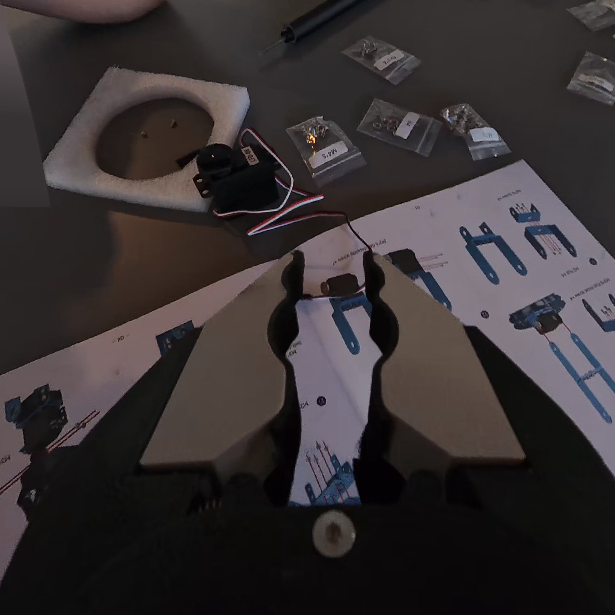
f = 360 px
which is nearer, point (x=370, y=11) or point (x=223, y=174) Answer: point (x=223, y=174)
does point (x=180, y=357) sit further than 15 cm away from the lens
Reply YES or NO. Answer: NO
So how far away from us is point (x=286, y=416) in this picture in centimetres? No need to be exact. Just the number. Answer: 7
How far does the camera sit from point (x=588, y=228) in centimetres? No need to be exact. Just the number. Answer: 23
What depth would a depth sensor at the camera report for point (x=149, y=392) in centimetres? No need to be exact. Just the number. Answer: 8
